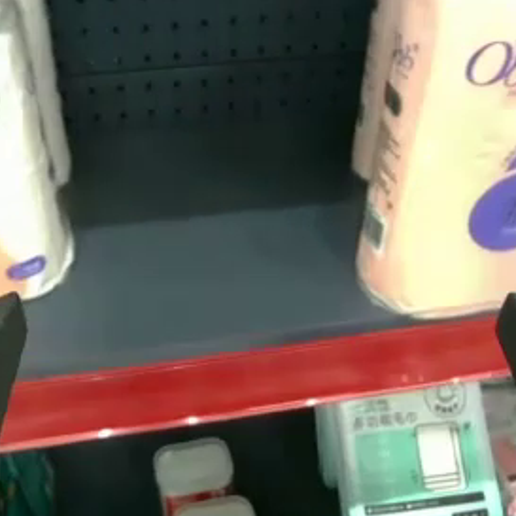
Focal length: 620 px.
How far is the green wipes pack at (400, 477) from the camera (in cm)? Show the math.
Real size ≈ 17.8 cm
Edges: (338, 488), (493, 461)
Size in pixels = sqrt((493 - 338)^2 + (488 - 461)^2) = 157 px
Distance from the camera = focal length * real size / size in pixels = 620 * 17.8 / 157 = 70.3 cm
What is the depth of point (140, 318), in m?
0.376
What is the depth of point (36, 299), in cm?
39.0
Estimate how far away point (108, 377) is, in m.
0.349
